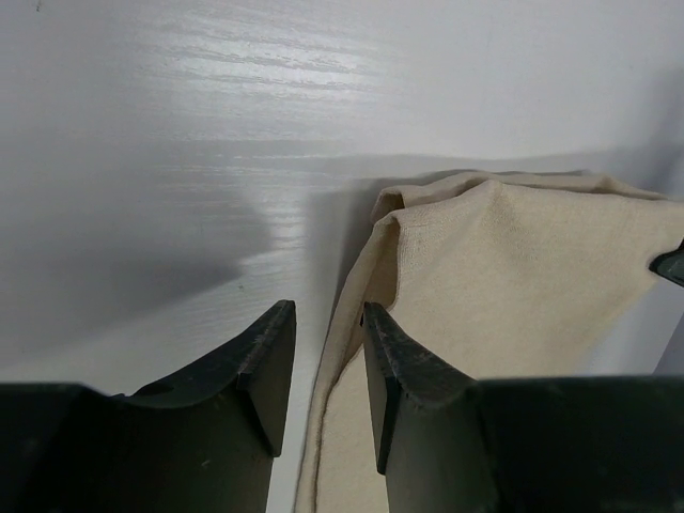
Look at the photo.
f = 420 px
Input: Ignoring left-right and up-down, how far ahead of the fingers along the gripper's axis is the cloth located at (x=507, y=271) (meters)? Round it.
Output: 0.07 m forward.
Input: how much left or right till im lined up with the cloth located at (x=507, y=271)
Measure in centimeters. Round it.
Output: Estimate: 10 cm right.
